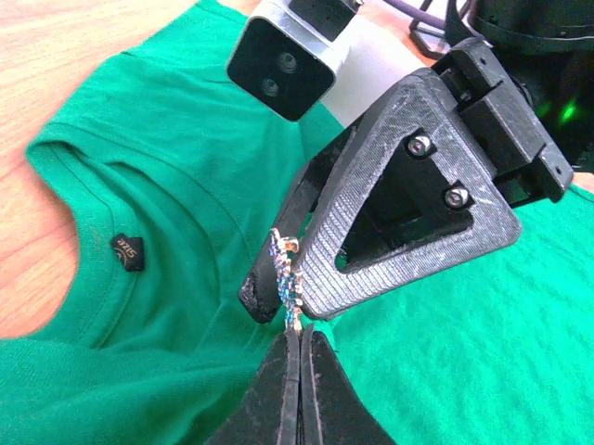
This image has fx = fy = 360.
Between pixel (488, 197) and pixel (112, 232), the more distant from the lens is pixel (112, 232).
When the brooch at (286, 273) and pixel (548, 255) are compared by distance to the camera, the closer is the brooch at (286, 273).
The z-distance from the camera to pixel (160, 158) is 22 centimetres.
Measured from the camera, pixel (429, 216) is 13 centimetres away.
